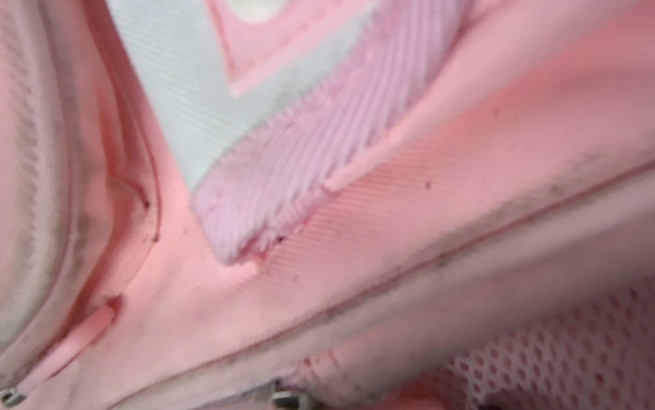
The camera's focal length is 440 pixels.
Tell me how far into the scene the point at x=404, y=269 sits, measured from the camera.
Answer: Roughly 6.3 centimeters.
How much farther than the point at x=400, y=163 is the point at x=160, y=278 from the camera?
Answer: Roughly 3.7 centimeters.
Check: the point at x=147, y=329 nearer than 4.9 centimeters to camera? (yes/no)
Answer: No.
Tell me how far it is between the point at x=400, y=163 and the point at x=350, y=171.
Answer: Roughly 0.7 centimeters.
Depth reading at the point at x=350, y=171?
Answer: Roughly 6.1 centimeters.
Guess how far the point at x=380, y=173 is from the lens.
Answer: Roughly 6.3 centimeters.
